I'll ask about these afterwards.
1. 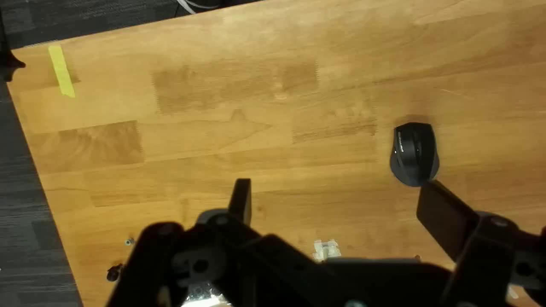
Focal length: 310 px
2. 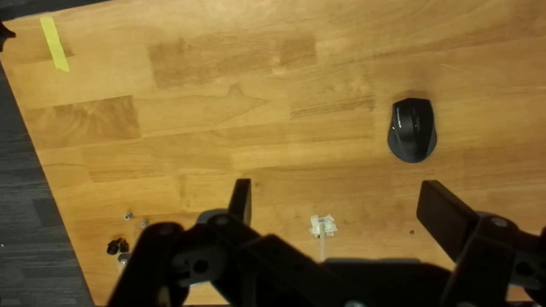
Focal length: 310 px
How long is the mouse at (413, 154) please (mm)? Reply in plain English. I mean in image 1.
Tip to tip, the mouse at (413, 154) measures about 100 mm.
